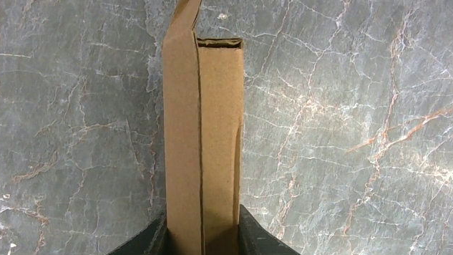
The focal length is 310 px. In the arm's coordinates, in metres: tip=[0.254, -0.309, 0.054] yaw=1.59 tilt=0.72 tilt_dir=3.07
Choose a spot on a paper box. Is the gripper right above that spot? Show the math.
Paper box: pixel (201, 129)
Where the gripper would land: (204, 211)
Error right in the image ≈ -0.004 m
Error up in the image ≈ 0.040 m
Image right, in the arm's axes = (cos(yaw), sin(yaw)) = (cos(1.59), sin(1.59)) = (-0.019, 1.000)
Image up, in the arm's axes = (-sin(yaw), cos(yaw)) = (-1.000, -0.019)
Move = error right * image right + error up * image up = -0.004 * (-0.019, 1.000) + 0.040 * (-1.000, -0.019) = (-0.040, -0.005) m
Goal = tip + move = (0.254, -0.309) + (-0.040, -0.005) = (0.214, -0.314) m
Length of the move = sqrt((-0.040)^2 + (-0.005)^2) = 0.040 m
Lined up (within 0.02 m)? 0.040 >= 0.02, so no
